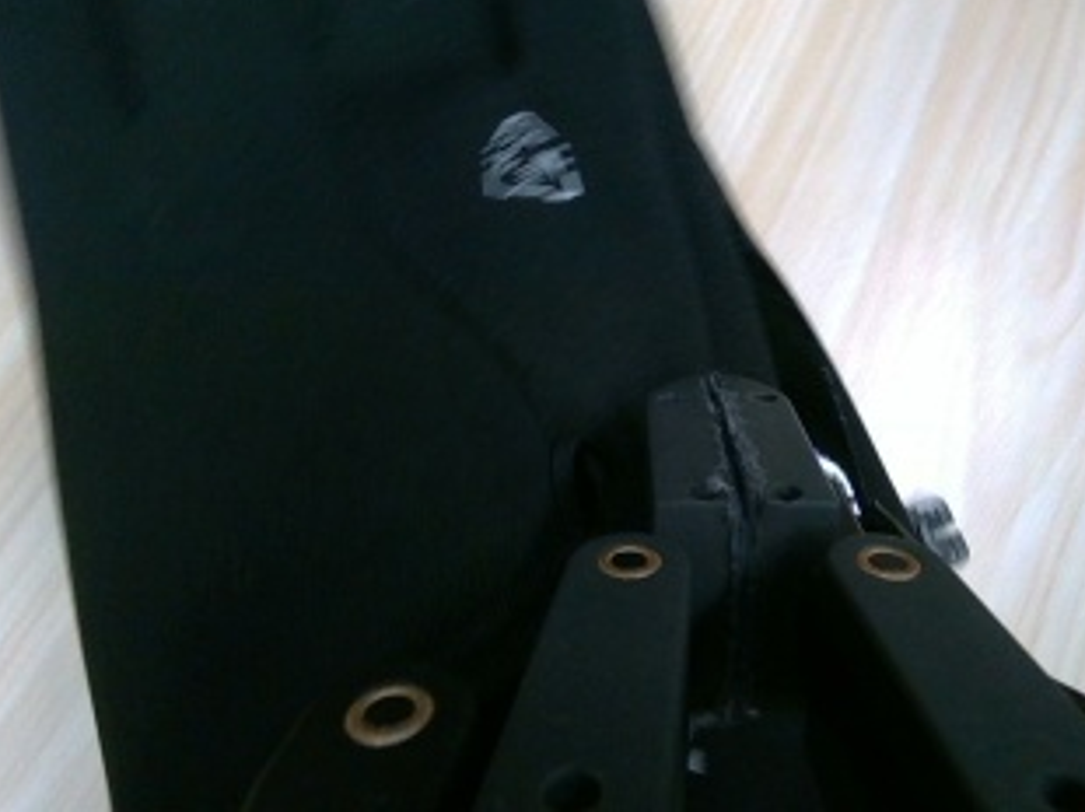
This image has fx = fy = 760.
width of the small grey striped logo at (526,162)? It's about 1.5 cm across.
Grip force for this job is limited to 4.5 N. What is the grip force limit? 4.5 N
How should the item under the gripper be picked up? Gently pinch a fold and lift slowly.
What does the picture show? A dark piece of fabric with a small grey mark lies on a pale wood-grain surface, with a black gripper over it.
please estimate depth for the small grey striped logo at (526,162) Maybe 12.8 cm.
